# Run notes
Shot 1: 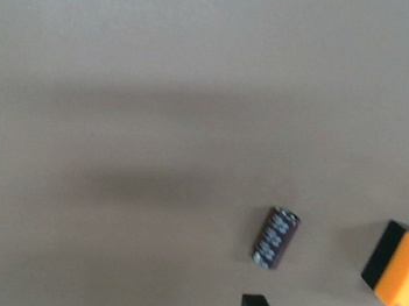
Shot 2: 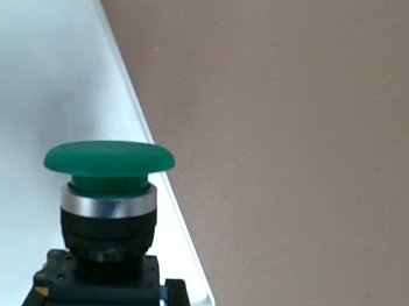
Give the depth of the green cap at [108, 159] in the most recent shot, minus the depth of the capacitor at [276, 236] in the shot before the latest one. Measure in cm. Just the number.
-34.1
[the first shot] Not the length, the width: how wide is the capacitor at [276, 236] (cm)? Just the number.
3.2
